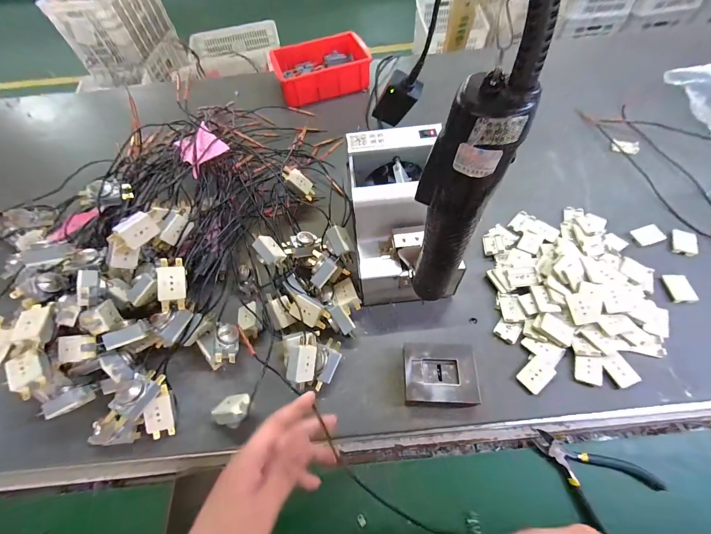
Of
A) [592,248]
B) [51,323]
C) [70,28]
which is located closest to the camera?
[51,323]

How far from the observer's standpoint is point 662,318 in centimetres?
37.0

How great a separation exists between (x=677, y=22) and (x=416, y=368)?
2230 millimetres

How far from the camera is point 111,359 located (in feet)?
1.07

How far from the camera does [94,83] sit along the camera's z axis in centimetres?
161.4

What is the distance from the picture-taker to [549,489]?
33.0cm

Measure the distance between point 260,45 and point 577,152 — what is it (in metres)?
1.99

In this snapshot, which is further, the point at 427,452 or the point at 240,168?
the point at 240,168

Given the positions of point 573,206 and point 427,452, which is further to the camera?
point 573,206

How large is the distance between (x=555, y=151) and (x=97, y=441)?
77.8 cm

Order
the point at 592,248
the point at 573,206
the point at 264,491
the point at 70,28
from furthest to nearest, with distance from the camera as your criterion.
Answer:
the point at 70,28 → the point at 573,206 → the point at 592,248 → the point at 264,491

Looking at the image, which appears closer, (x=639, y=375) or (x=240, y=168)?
(x=639, y=375)

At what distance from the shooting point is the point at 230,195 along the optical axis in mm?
452

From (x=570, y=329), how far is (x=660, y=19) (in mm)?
2069

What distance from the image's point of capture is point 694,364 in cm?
34.9

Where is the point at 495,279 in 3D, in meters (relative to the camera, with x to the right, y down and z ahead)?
(0.190, 0.018, 0.414)

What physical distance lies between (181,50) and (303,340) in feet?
7.25

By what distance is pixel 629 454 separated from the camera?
35.6cm

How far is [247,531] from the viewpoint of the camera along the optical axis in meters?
0.22

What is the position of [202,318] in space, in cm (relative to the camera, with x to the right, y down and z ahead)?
(-18.8, 6.3, 37.3)

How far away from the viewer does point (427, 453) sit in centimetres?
36.6

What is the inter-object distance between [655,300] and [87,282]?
2.221 ft

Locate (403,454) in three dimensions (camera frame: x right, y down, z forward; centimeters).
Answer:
(5.8, 22.7, 36.8)
